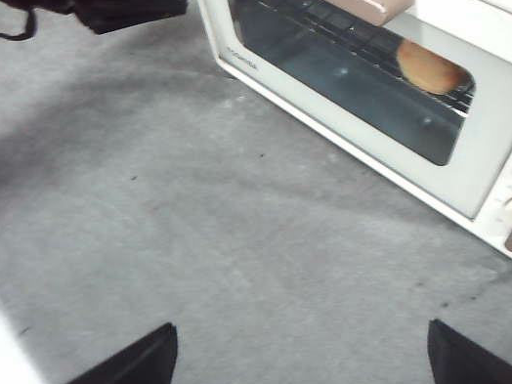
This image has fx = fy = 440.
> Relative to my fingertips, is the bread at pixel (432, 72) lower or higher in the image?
higher
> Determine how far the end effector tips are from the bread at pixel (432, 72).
about 24.4 cm
